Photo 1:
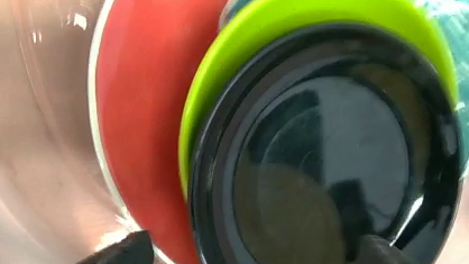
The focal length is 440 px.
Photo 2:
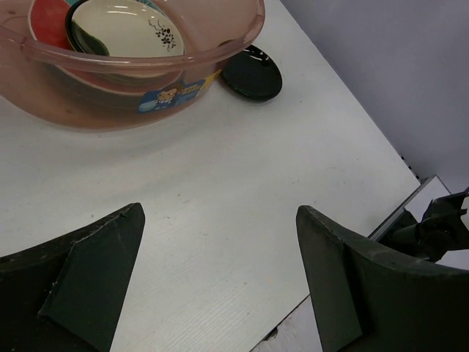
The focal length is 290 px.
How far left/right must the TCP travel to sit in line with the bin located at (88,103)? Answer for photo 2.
It's 19.0 centimeters to the left.
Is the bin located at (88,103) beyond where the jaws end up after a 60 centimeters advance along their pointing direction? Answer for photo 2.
no
